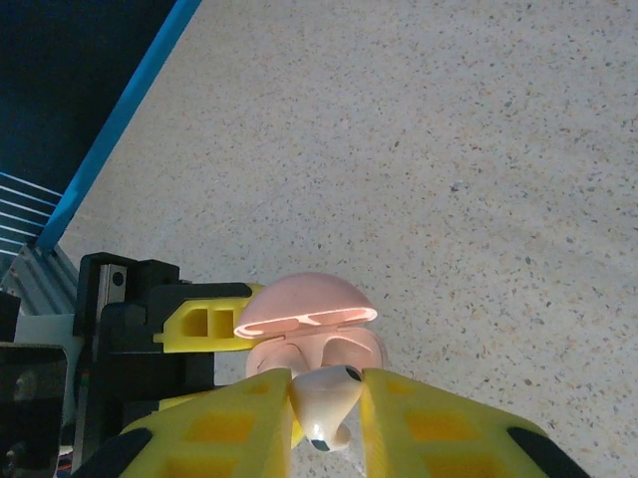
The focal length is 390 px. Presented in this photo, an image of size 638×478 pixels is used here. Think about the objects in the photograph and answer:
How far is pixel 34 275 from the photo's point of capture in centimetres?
55.0

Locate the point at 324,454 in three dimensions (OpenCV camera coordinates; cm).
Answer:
(0.3, 15.1, 27.6)

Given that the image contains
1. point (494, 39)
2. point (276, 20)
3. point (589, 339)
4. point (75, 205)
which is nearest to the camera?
point (589, 339)

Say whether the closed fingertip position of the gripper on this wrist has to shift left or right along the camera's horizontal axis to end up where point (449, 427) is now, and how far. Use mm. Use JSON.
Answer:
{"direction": "right", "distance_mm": 22}

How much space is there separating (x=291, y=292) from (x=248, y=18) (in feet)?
1.511

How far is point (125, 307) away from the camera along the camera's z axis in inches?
5.81

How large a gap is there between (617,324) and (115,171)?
1.830 ft

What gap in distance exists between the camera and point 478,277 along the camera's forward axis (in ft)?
0.854

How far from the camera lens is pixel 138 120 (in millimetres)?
531

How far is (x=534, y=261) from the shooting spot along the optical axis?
0.246 metres

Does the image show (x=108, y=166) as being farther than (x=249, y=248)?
Yes

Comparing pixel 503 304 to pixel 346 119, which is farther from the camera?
pixel 346 119

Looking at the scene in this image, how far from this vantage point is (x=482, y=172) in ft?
0.914

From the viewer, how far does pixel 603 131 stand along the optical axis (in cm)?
24.8

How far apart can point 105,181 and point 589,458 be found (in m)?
0.579

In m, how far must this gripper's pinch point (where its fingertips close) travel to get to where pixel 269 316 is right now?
0.037

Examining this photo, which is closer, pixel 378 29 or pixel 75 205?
pixel 378 29

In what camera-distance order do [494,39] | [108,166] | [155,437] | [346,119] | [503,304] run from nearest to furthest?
[155,437] → [503,304] → [494,39] → [346,119] → [108,166]

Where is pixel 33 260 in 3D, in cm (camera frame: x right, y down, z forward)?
(-41.9, 2.5, 56.4)

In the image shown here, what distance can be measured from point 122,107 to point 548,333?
24.39 inches

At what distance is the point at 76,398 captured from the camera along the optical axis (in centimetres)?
15.0

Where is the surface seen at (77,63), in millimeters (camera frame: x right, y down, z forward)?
(-341, -253, 542)

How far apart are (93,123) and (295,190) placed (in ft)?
1.373

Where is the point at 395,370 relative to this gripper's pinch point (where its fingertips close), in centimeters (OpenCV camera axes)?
(5.0, 5.4, 17.7)

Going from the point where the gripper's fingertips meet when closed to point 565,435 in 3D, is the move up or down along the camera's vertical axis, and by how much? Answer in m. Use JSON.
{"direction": "down", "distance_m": 0.072}

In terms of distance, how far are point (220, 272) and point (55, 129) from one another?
390mm

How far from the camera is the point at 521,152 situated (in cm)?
26.9
